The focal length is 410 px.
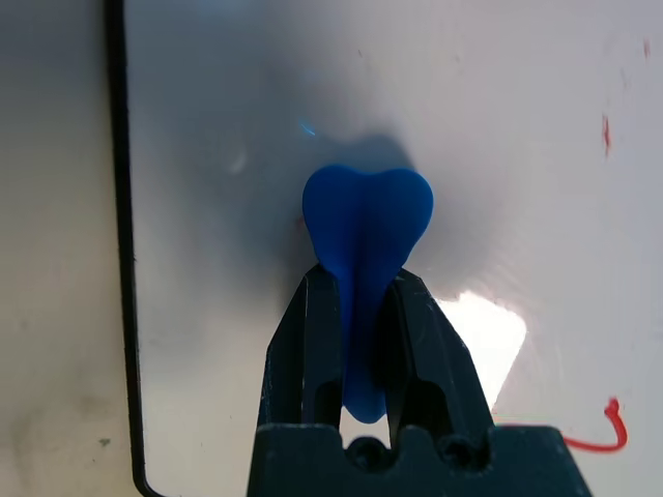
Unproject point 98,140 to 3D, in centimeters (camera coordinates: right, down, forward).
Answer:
(-6.9, -3.3, 12.4)

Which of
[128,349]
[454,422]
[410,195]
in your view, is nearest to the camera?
[454,422]

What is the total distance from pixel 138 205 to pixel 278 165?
0.047 metres

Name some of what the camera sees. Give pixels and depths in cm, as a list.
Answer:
- eraser (357, 270): 11.1 cm

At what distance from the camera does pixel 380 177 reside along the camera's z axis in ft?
0.354

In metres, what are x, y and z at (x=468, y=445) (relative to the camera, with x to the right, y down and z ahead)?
(0.023, 0.031, 0.064)

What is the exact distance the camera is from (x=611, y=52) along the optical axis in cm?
11.8

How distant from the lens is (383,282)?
0.109 m

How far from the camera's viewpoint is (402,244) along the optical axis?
10.8 centimetres

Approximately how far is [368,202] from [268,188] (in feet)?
0.129

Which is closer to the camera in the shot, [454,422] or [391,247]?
[454,422]

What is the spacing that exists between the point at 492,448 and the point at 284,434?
32 millimetres

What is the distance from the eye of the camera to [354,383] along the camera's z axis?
114 mm

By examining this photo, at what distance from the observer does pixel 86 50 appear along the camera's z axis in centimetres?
11.6

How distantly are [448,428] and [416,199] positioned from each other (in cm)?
5.6

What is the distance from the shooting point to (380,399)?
4.53 inches

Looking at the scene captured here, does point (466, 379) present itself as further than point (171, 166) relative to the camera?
No

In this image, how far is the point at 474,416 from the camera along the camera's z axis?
0.074m
